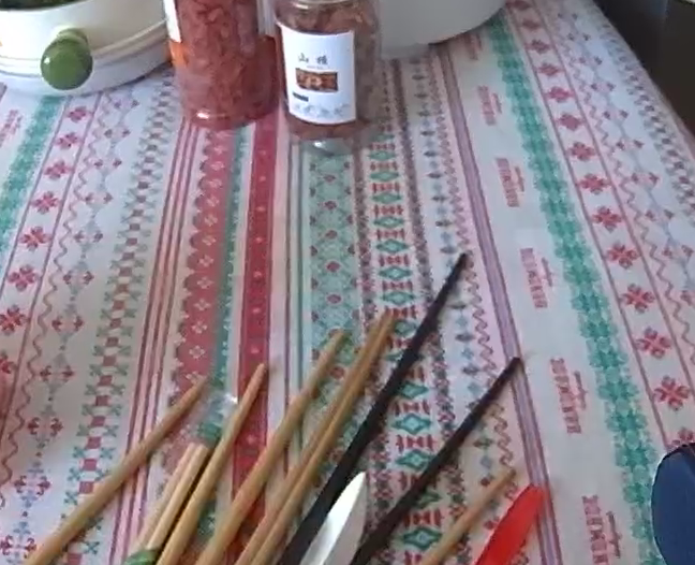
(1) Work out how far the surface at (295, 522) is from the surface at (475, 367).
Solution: 4.3 in.
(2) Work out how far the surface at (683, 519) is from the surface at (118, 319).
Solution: 12.7 in.
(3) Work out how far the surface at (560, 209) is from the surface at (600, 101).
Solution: 4.4 in.
